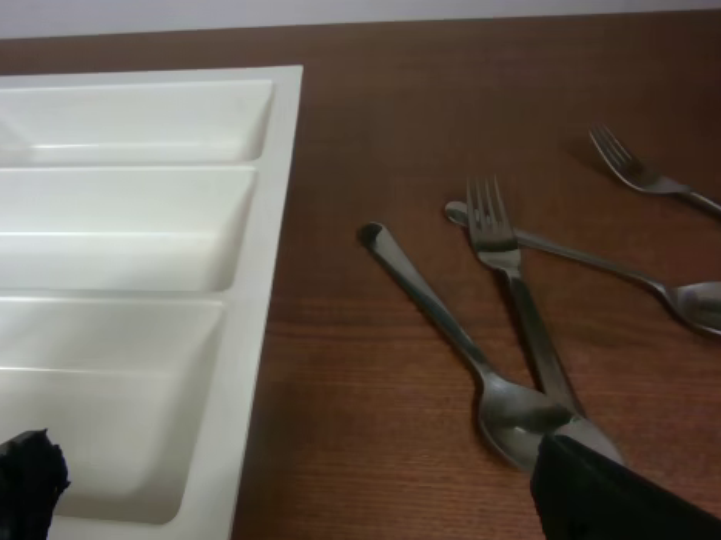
How far to the side of the end effector does the spoon at <519, 414> lie? [mm]
=> right: 103 mm
How far to the side of the end effector does the fork at <492, 236> lie? [mm]
=> right: 121 mm
how far do I still have to push forward to be even with the fork at <492, 236>
[mm]
=> 217 mm
What is the depth value of the spoon at <519, 414>? [mm]
=> 226 mm
